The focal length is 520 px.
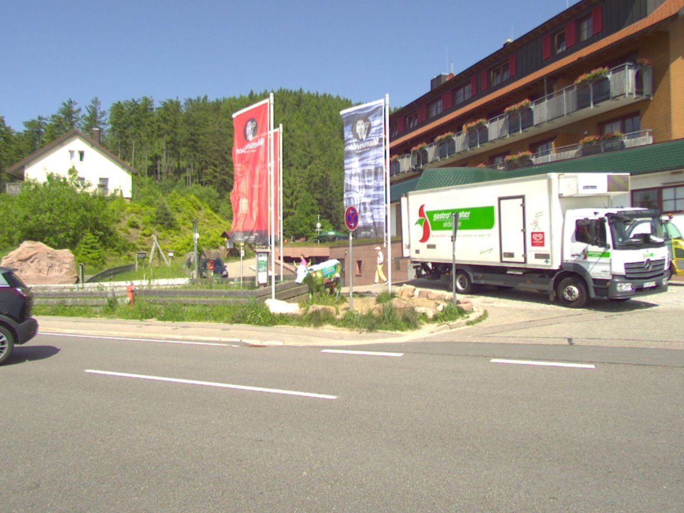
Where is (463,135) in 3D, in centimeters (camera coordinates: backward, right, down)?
(-3553, 816, -798)

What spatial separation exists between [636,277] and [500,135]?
19.9 meters

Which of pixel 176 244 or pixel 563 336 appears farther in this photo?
pixel 176 244

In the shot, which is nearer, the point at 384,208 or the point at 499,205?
the point at 384,208

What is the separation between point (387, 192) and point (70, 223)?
25.5 m

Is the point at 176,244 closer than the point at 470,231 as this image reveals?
No

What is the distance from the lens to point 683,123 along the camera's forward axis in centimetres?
2425

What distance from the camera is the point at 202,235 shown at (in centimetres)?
4833

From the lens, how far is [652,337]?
10.4 metres

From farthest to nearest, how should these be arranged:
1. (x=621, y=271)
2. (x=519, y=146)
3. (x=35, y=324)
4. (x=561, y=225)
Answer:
(x=519, y=146)
(x=561, y=225)
(x=621, y=271)
(x=35, y=324)

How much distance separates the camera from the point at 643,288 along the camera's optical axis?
14234 mm

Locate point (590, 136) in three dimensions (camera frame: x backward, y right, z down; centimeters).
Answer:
(-2645, 1227, -583)

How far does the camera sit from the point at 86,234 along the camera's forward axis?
1295 inches

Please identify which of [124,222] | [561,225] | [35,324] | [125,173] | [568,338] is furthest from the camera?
[125,173]

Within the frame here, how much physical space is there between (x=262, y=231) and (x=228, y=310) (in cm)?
237

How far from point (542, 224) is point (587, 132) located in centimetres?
1597

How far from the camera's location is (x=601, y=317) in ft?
43.0

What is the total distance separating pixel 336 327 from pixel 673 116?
67.5ft

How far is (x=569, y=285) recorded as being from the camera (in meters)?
14.6

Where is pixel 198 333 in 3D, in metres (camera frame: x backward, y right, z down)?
(-12.05, -3.39, 1.77)

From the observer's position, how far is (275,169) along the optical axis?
58.6 feet

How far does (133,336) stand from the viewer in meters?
12.1

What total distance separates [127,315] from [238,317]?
4124mm
